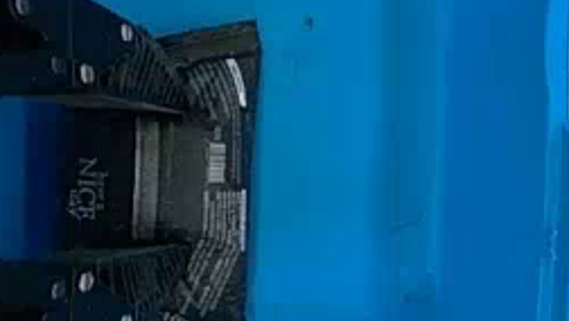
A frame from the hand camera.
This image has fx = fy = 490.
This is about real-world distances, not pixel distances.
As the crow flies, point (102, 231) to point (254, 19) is 113 mm.
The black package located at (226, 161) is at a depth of 202 mm.
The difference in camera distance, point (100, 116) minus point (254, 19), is -35 mm.
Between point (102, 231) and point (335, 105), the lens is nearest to point (102, 231).
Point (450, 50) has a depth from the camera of 256 mm.
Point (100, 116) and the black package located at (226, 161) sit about 50 mm from each other.
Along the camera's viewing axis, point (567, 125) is 201 mm out.
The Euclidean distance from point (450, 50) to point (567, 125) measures 78 mm.
